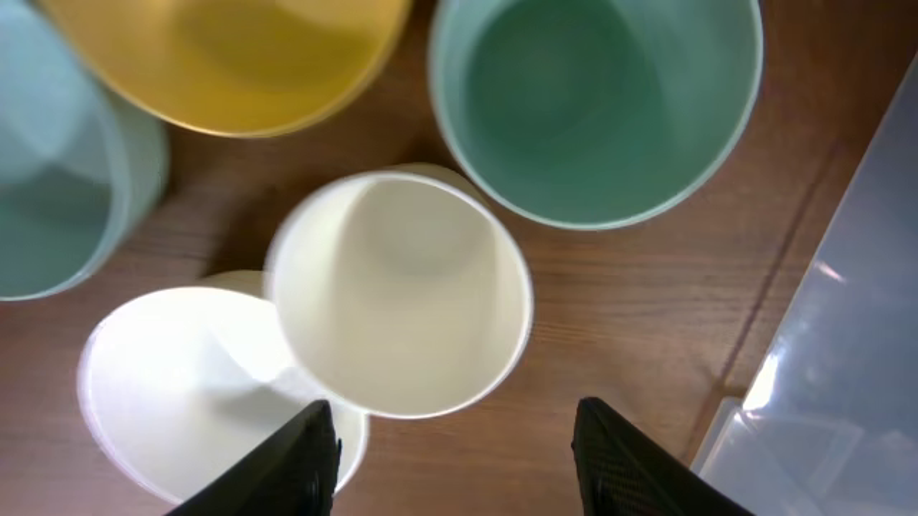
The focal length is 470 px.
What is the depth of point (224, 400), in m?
0.246
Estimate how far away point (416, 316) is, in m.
0.199
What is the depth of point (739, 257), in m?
0.214
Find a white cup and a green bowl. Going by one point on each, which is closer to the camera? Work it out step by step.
White cup: at (399, 284), depth ≈ 21.5 cm
Green bowl: at (594, 91), depth ≈ 18.4 cm
Comparison: 18.4 < 21.5
Closer: green bowl
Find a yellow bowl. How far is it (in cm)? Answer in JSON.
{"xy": [240, 66], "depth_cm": 18.7}
